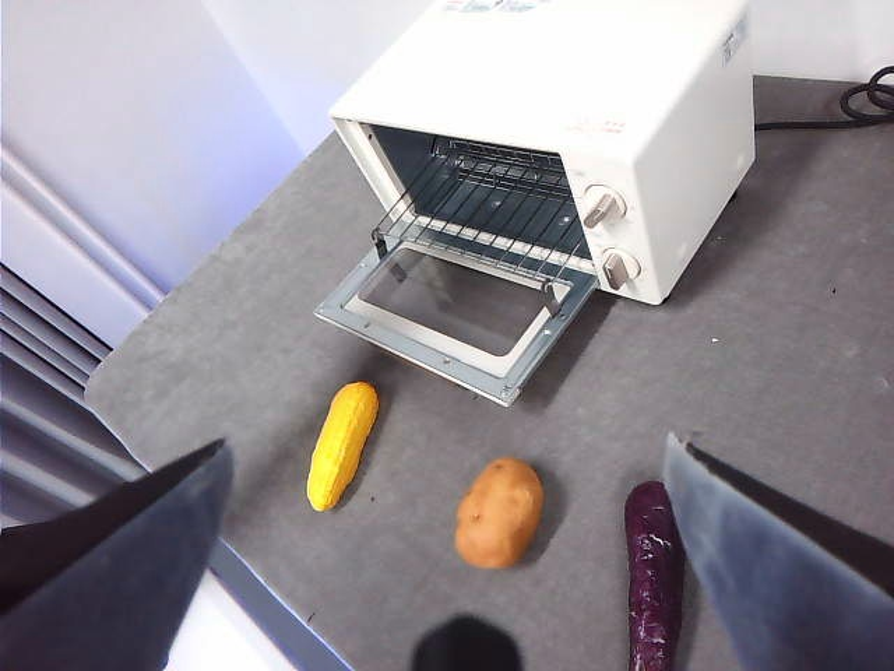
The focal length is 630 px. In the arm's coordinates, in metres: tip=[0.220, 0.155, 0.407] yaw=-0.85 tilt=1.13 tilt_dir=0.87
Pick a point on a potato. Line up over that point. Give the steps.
Potato: pixel (499, 512)
Going straight down, the gripper lands: below the image
Error right in the image ~ -0.070 m
Error up in the image ~ 0.155 m
Image right, in the arm's axes = (cos(yaw), sin(yaw)) = (cos(-0.85), sin(-0.85)) = (0.660, -0.751)
Image up, in the arm's axes = (-sin(yaw), cos(yaw)) = (0.751, 0.660)
Move = error right * image right + error up * image up = -0.070 * (0.660, -0.751) + 0.155 * (0.751, 0.660) = (0.070, 0.155) m
New position = tip + move = (0.220, 0.155) + (0.070, 0.155) = (0.290, 0.310) m
Length of the move = sqrt(0.070**2 + 0.155**2) = 0.170 m
Lined up before moving (within 0.02 m)? 0.170 >= 0.02, so no
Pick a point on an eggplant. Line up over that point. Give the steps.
Eggplant: pixel (654, 572)
Going straight down, the gripper lands: below the image
Error right in the image ~ 0.036 m
Error up in the image ~ 0.102 m
Image right, in the arm's axes = (cos(yaw), sin(yaw)) = (cos(-0.85), sin(-0.85)) = (0.660, -0.751)
Image up, in the arm's axes = (-sin(yaw), cos(yaw)) = (0.751, 0.660)
Move = error right * image right + error up * image up = 0.036 * (0.660, -0.751) + 0.102 * (0.751, 0.660) = (0.100, 0.040) m
New position = tip + move = (0.220, 0.155) + (0.100, 0.040) = (0.320, 0.195) m
Length of the move = sqrt(0.100**2 + 0.040**2) = 0.108 m
Lined up before moving (within 0.02 m)? 0.108 >= 0.02, so no
